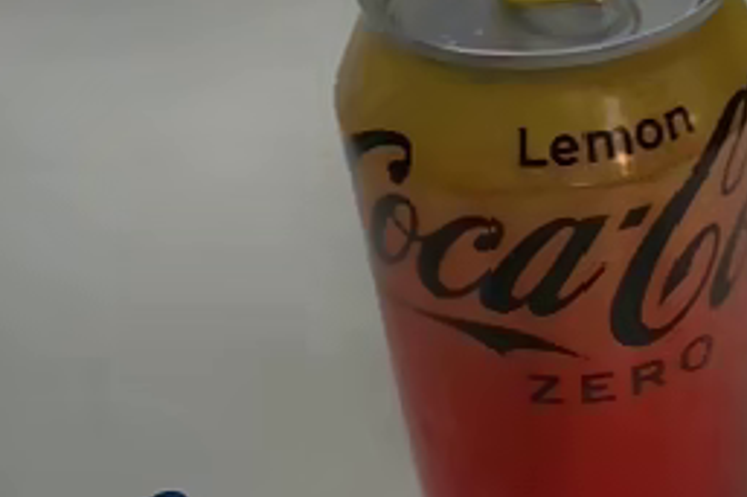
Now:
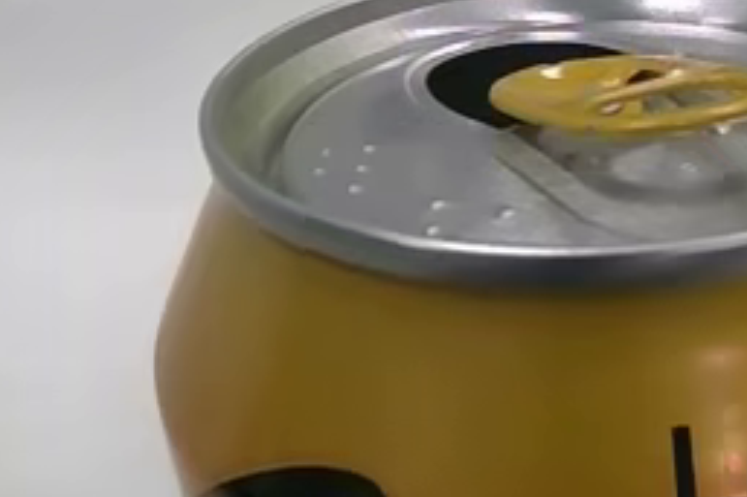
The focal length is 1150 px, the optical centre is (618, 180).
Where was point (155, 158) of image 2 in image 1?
[198, 61]
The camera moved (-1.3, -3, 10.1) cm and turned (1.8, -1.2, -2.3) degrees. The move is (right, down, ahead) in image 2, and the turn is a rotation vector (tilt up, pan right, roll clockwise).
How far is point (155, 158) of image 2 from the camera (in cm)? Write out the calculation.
Same point in image 1: (198, 61)
Lens distortion: small
Corrected for the turn = (198, 61) rotated by (-1.8, 1.2, 2.3) degrees = (231, 82)
Disparity in x = 231 - 155 = 76 px
Pixels from centre = 231 - 618 = -387 px
Depth = (focal length · move right - pixels from centre · move ahead) / disparity = (1150 · (-1.3) - (-387) · 10.1) / 76 = (-1495 - (-3908.7)) / 76 = 2413.7 / 76 = 31.8 cm
